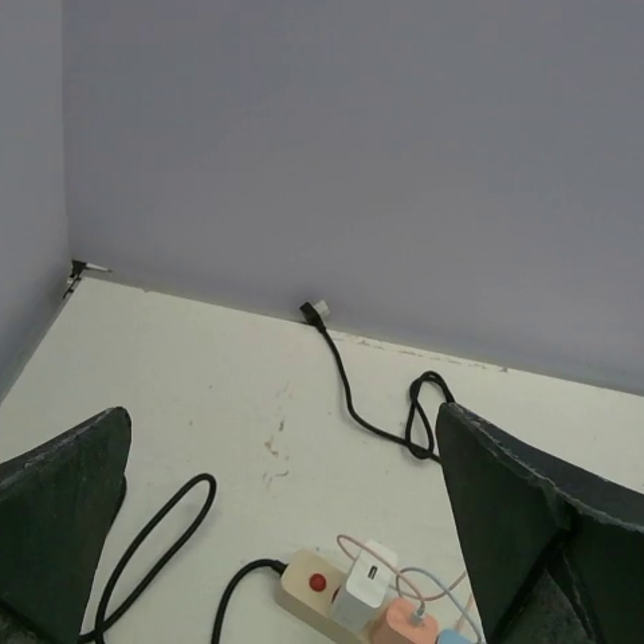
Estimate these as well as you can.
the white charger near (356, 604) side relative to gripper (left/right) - right
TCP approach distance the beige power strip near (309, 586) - 2 inches
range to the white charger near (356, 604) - 16 inches
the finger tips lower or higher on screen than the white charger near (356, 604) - higher
